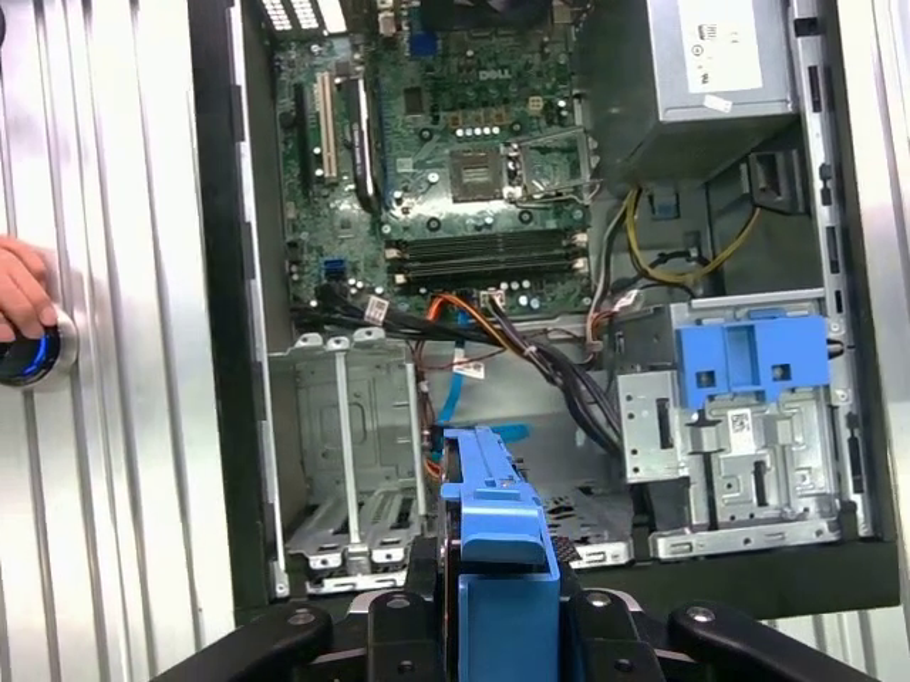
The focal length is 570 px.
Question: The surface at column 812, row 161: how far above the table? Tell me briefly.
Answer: It's 17.1 centimeters up.

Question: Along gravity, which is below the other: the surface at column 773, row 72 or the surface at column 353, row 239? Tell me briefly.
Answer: The surface at column 353, row 239 is lower.

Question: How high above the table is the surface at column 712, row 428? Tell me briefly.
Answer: Its height is 16.8 centimeters.

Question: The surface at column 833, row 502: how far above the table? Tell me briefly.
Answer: It's 16.4 centimeters up.

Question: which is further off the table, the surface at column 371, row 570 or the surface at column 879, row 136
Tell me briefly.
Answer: The surface at column 371, row 570 is higher.

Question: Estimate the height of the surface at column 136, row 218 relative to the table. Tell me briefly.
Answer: It's 0.0 centimeters up.

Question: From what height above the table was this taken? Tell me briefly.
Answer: The camera is at 47.4 centimeters.

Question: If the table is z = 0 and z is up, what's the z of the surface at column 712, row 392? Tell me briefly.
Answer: Its height is 17.2 centimeters.

